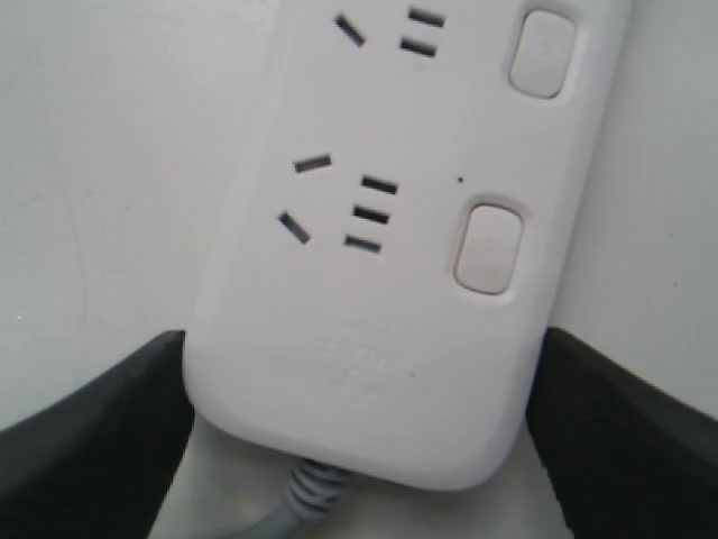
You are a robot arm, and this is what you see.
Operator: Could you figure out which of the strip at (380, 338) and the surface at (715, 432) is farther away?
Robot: the strip at (380, 338)
